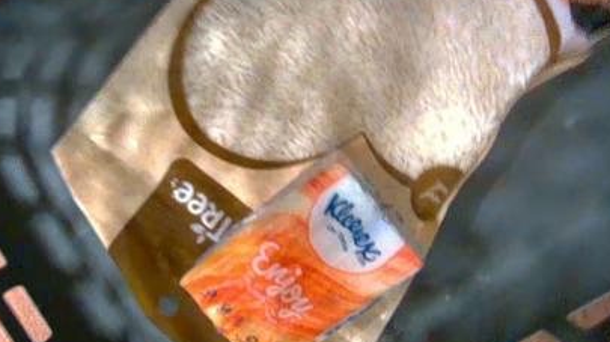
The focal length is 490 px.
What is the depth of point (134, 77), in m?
0.205
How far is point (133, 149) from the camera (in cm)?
20.5
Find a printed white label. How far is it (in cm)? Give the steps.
Location: (353, 234)
Edge pixels: (322, 195), (376, 267)
Span in pixels = √((376 − 322)² + (267 − 195)²) = 90 px
True span ≈ 3.1 cm
Depth = focal length × true span / span in pixels = 490 × 3.1 / 90 = 16.9 cm
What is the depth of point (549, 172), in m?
0.208
